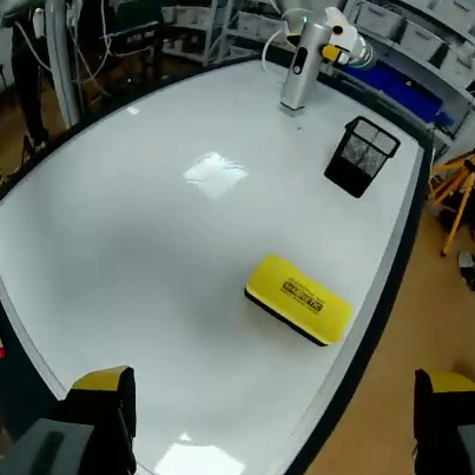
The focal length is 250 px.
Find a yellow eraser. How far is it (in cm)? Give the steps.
Position in the image: (277, 285)
Edges: (255, 270), (343, 331)
Size in pixels = √((343 - 255)² + (331 - 270)²) = 107 px
Real size ≈ 10.9 cm
Depth = focal length × real size / size in pixels = 250 × 10.9 / 107 = 25.5 cm
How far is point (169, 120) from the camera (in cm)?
37.2
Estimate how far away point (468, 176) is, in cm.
130.3
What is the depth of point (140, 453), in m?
0.16
